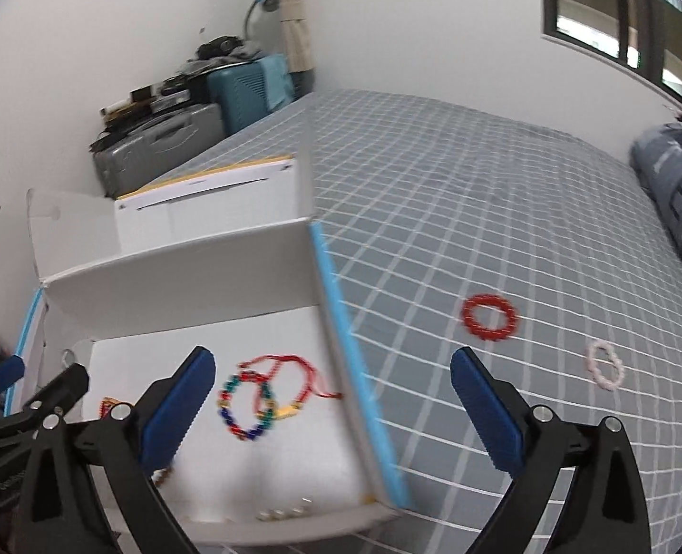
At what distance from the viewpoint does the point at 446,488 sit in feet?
0.630

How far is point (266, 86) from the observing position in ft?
3.119

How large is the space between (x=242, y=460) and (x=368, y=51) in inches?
52.31

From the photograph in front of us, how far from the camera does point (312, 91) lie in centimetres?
117.9

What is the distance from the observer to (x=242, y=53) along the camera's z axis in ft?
2.754

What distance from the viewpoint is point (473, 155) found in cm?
71.4

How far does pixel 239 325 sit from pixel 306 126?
0.782 metres

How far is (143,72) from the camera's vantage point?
2.251 ft

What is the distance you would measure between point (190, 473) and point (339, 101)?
1197 millimetres

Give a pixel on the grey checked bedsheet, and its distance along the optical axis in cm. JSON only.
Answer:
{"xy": [471, 198], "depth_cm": 54.7}

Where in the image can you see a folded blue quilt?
[680,189]

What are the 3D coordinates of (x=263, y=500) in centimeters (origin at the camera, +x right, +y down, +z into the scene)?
(-6.6, 19.3, 19.3)

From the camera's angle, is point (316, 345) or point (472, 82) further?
point (472, 82)

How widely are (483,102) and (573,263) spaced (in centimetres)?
81.3

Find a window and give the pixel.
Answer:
[613, 22]

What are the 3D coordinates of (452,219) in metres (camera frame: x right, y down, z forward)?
(0.197, -0.100, 0.488)

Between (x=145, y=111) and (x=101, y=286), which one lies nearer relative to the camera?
(x=101, y=286)

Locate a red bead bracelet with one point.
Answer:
(490, 317)

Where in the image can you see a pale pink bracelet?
(606, 367)

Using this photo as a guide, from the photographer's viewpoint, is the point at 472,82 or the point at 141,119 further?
the point at 472,82

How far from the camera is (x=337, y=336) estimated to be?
0.183m

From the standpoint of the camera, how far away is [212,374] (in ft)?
0.342
